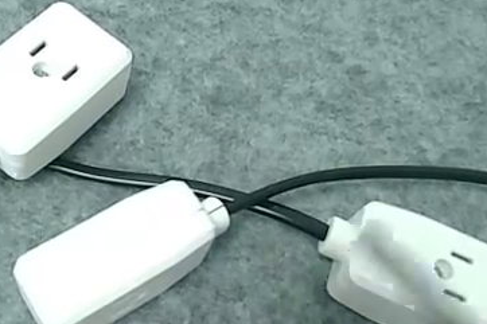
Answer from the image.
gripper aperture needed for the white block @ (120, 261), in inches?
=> For the white block @ (120, 261), the width is 0.9 inches.
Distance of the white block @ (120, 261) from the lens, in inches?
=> From the lens, the white block @ (120, 261) is about 4.9 inches away.
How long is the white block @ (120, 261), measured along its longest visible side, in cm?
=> The physical length of the white block @ (120, 261) comes to roughly 4.2 centimeters.
